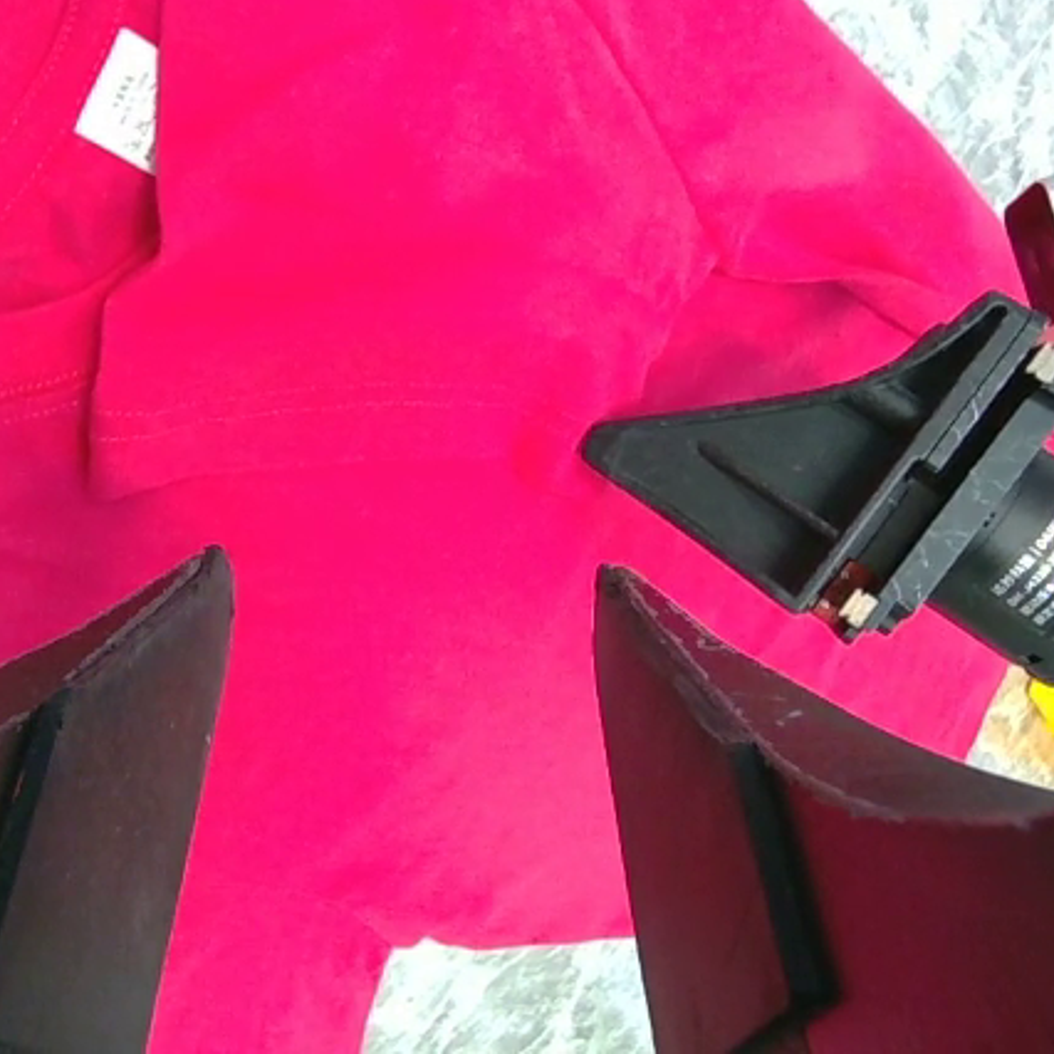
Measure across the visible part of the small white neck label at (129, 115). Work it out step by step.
True span ≈ 2.2 cm
Opposite edges: (112, 151), (157, 60)
Span in pixels = √((157 − 112)² + (151 − 60)²) = 102 px
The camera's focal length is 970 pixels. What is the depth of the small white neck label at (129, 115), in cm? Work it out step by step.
Depth = focal length × true span ÷ span in pixels = 970 × 2.2 ÷ 102 = 20.9 cm
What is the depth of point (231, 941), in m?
0.30
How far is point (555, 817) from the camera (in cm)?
37.7
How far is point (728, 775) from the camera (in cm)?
7.7
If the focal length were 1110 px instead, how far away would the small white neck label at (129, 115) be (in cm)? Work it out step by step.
Depth = focal length × true span ÷ span in pixels = 1110 × 2.2 ÷ 102 = 23.9 cm
